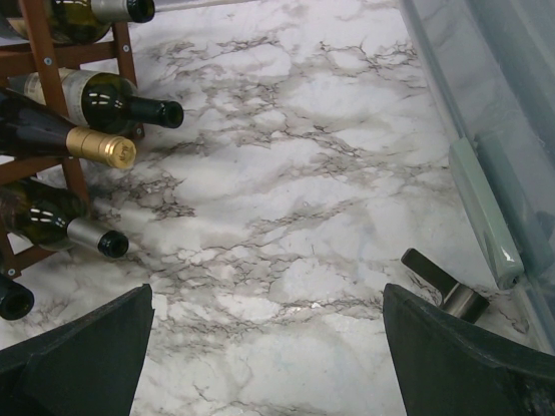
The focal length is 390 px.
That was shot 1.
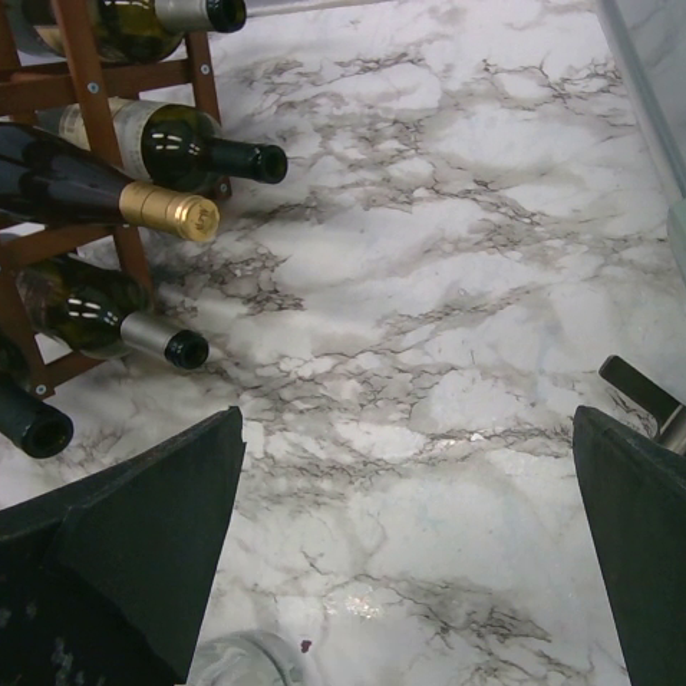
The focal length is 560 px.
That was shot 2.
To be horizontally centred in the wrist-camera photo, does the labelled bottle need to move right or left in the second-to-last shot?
Right
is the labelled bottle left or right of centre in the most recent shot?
Left
